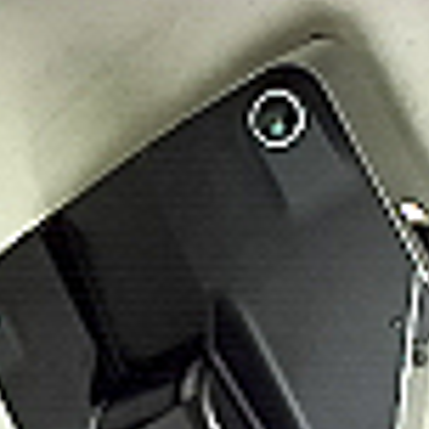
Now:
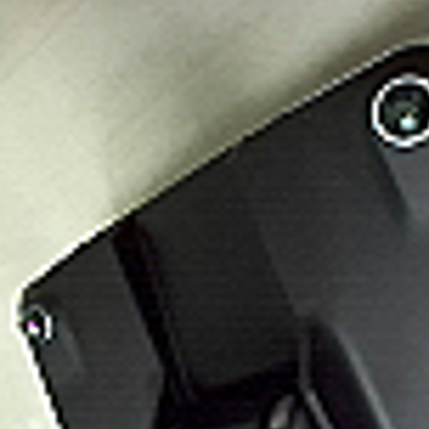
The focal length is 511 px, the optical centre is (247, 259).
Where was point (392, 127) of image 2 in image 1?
[265, 131]
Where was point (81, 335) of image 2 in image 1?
[20, 325]
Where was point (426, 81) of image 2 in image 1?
[290, 94]
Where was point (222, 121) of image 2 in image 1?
[140, 119]
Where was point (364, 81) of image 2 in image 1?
[244, 93]
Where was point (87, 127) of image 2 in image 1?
[13, 127]
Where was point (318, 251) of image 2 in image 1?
[216, 236]
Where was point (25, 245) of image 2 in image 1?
out of view
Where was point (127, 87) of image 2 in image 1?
[48, 89]
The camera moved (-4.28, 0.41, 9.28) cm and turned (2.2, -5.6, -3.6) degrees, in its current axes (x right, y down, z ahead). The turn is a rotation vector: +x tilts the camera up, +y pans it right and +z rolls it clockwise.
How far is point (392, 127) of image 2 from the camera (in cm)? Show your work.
Match in image 1: (265, 131)
Lens distortion: small
Corrected for the turn = (265, 131) rotated by (-2.2, 5.6, 3.6) degrees = (322, 154)
Parallax in x = 322 − 392 = -70 px
Pixels from centre = 322 − 247 = 75 px
Depth = (focal length × move right − pixels from centre × move ahead) / parallax = (511 × (-4.28) − 75 × 9.28) / (-70) = (-2187.08 − 696) / (-70) = -2883.08 / (-70) = 41.2 cm
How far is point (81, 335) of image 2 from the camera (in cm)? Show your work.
Match in image 1: (20, 325)
Lens distortion: small
Corrected for the turn = (20, 325) rotated by (-2.2, 5.6, 3.6) degrees = (72, 330)
Parallax in x = 72 − 81 = -9 px, too small to triangulate
Estimated depth ≈ 65.3 cm
